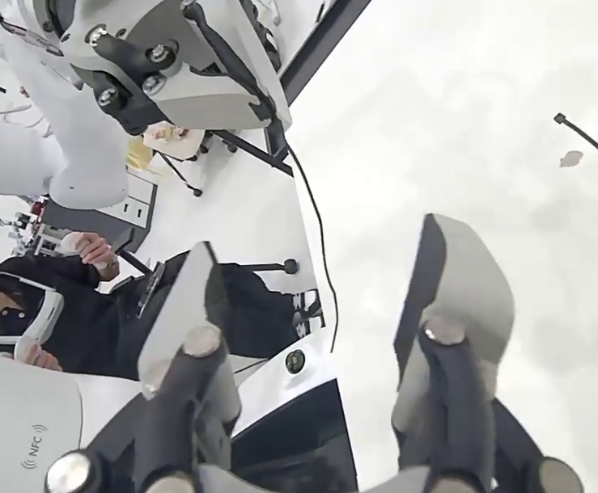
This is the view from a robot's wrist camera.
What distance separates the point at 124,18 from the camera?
approximately 6.4 in
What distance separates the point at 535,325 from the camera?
approximately 9.0 in
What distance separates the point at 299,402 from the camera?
approximately 28.2 in
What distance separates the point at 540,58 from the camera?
approximately 11.0 in
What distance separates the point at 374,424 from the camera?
approximately 11.8 in
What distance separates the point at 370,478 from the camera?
approximately 11.3 in
